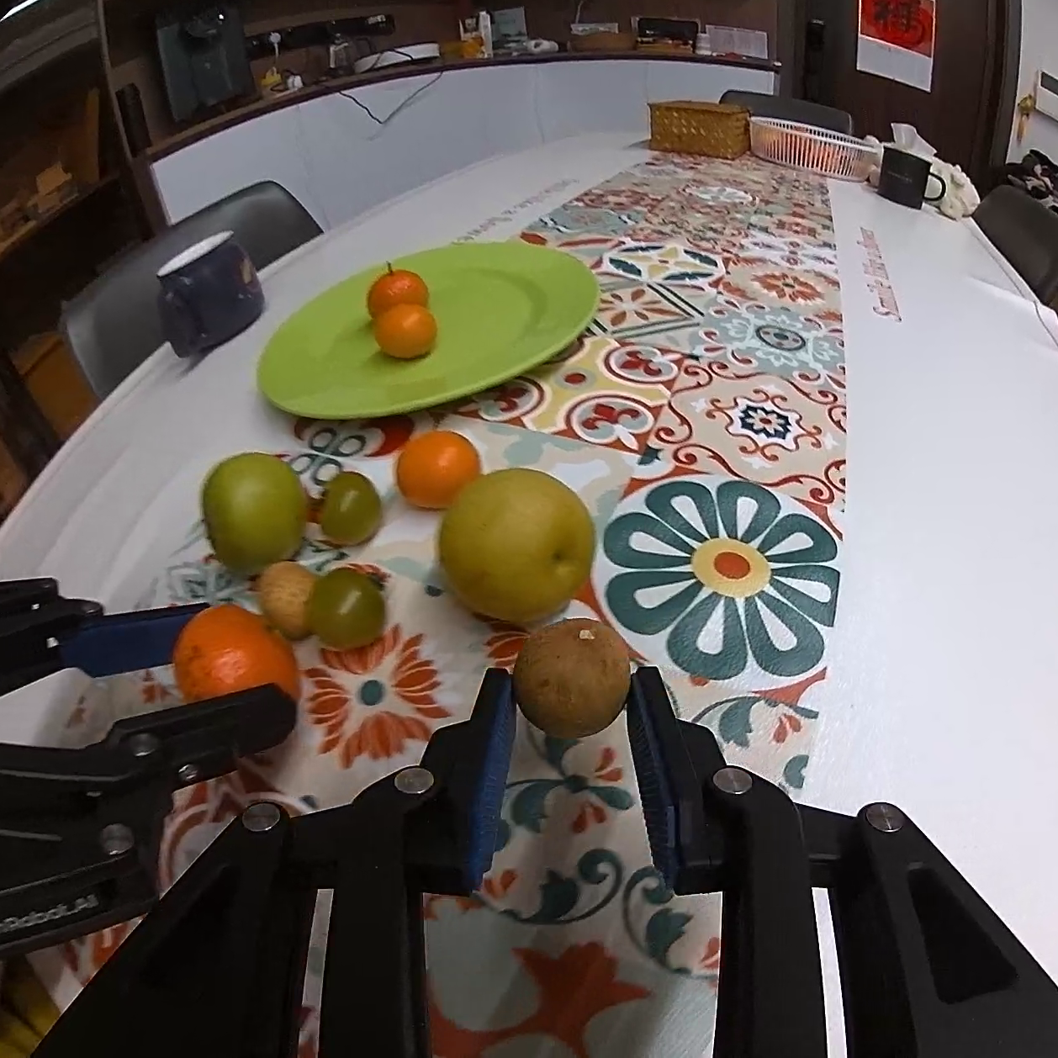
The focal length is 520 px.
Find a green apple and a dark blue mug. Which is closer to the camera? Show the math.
Green apple: at (519, 536), depth ≈ 14.8 cm
Dark blue mug: at (210, 296), depth ≈ 31.2 cm
Comparison: 14.8 < 31.2
Answer: green apple
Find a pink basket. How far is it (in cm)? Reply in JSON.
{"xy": [775, 140], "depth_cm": 65.5}
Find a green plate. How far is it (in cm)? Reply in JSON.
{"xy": [510, 304], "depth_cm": 30.8}
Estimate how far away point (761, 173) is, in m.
0.614
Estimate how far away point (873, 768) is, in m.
0.135
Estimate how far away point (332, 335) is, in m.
0.306
